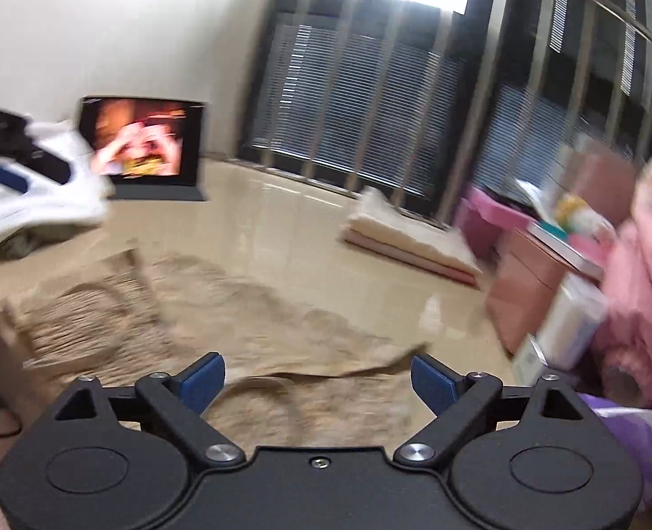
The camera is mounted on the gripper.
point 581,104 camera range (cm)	61.1
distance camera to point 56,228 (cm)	31.1
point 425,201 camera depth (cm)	89.8
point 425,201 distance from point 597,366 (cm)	70.8
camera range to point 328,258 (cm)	48.0
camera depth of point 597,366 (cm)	24.8
